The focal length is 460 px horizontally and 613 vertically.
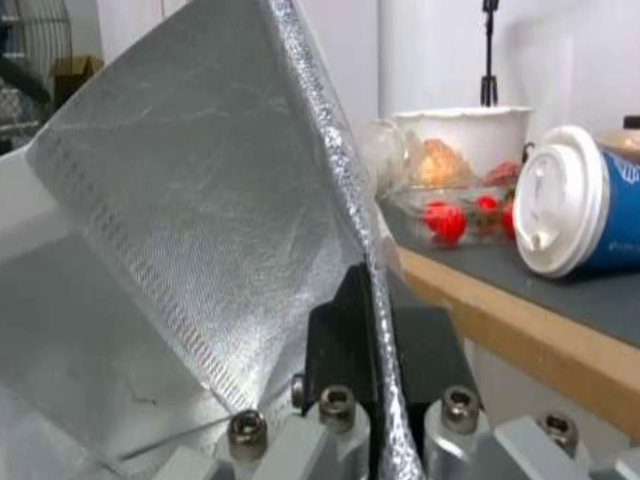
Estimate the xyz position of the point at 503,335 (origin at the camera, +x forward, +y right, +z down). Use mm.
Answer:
(295, 122, 48)

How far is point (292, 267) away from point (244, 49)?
67mm

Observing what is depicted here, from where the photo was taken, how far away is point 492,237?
1.470 feet

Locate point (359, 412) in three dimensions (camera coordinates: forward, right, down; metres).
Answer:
(0.097, 0.009, 0.028)

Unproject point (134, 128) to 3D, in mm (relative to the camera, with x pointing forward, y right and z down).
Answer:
(182, -73, -33)

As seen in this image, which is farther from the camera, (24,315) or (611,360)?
(611,360)

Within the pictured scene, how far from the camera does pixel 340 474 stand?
8.8cm

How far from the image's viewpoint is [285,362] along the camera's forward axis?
194 mm

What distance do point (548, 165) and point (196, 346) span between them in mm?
285

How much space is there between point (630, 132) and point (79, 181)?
0.662 meters

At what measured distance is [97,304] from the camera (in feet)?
0.661

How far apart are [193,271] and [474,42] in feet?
3.694

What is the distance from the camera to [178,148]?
0.185 m

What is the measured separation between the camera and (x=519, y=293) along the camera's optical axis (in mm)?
332

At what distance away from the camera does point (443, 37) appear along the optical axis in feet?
4.104

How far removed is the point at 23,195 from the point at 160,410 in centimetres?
9.3

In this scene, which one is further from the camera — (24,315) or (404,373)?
(24,315)

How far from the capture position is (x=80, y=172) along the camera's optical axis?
183 mm

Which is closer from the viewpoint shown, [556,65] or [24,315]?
[24,315]

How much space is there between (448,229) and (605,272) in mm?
134

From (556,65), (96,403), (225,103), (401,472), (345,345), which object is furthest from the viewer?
(556,65)

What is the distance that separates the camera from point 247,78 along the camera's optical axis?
0.592 ft

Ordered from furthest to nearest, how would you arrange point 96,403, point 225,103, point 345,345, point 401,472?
point 96,403
point 225,103
point 345,345
point 401,472
